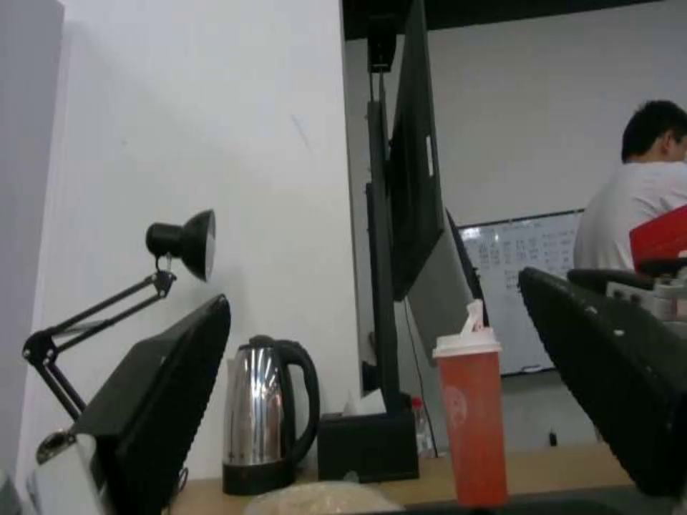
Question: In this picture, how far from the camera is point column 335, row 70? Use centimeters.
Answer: 99.3 centimeters

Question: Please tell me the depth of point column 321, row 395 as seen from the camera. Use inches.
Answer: 34.0 inches

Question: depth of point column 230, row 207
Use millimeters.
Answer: 947 millimeters

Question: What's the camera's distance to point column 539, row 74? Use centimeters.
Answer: 306.0 centimeters

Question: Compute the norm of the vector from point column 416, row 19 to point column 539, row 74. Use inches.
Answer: 106.8 inches

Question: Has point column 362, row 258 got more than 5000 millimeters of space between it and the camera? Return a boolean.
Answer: False

